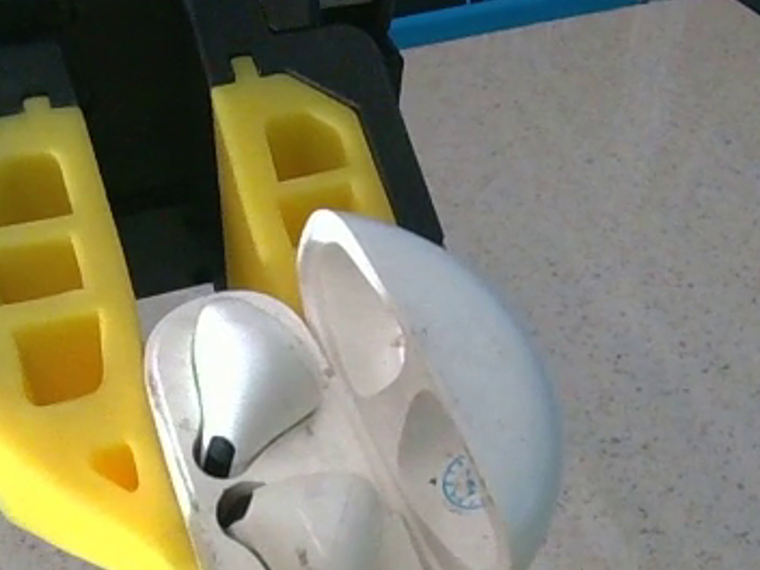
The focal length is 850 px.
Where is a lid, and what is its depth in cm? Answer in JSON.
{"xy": [460, 396], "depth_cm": 8.2}
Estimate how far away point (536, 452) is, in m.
0.08
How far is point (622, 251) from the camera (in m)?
0.54
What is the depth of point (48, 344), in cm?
10.4
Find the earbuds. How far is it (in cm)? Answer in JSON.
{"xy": [245, 363], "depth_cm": 9.0}
